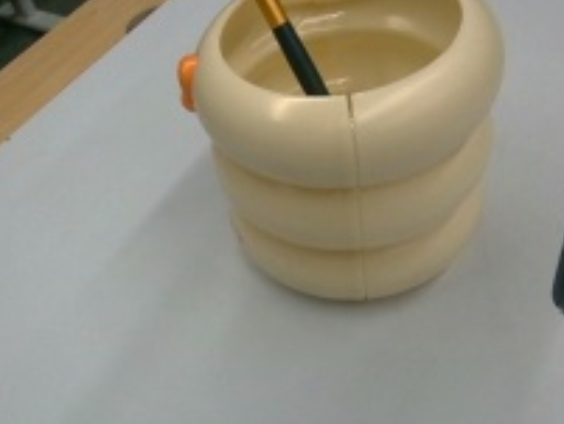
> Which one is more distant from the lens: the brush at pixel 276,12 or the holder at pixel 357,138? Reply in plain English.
That's the brush.
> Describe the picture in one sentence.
A cream-coloured ribbed cup with a small orange piece on its side stands on a pale surface, with a thin black and gold-coloured stick-like object inside it.
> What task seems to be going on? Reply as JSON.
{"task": "possibly putting a thin stick-like object into a cup or taking it out", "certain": false}
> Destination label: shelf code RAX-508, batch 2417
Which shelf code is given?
The shelf code is RAX-508.
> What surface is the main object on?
A pale grey, flat surface
